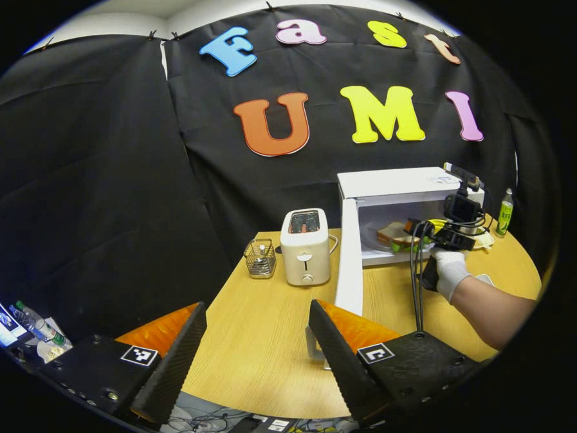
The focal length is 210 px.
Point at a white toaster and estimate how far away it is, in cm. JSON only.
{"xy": [307, 246], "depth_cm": 45.4}
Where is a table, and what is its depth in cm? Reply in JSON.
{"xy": [263, 369], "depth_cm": 29.4}
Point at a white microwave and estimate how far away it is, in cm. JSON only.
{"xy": [397, 183], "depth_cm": 46.0}
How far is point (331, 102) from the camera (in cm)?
66.3
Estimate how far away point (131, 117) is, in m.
0.571
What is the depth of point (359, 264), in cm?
22.6
